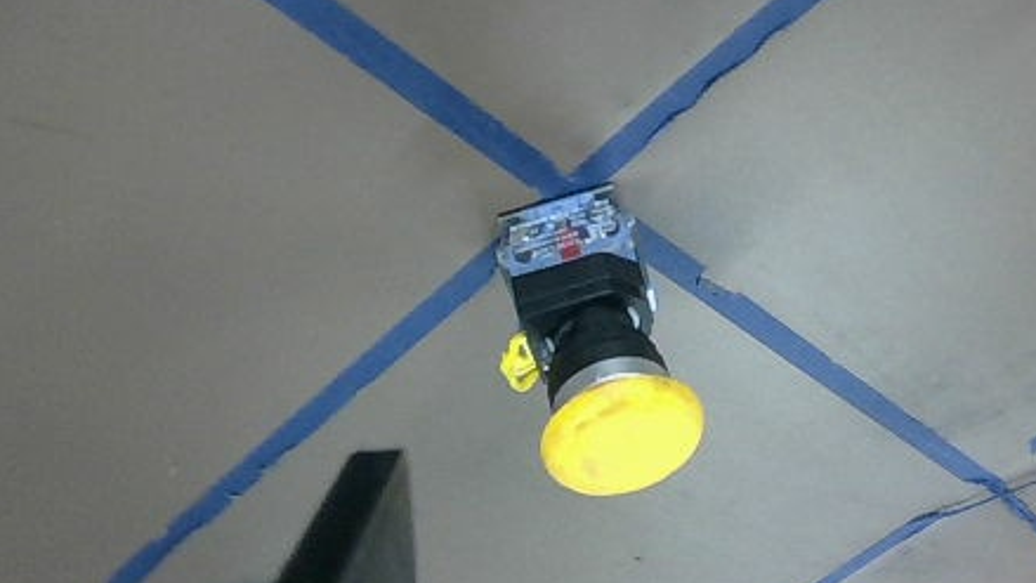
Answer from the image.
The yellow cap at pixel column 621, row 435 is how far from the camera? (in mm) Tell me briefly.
The yellow cap at pixel column 621, row 435 lies at roughly 234 mm from the camera.
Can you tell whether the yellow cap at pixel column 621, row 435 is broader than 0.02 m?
yes
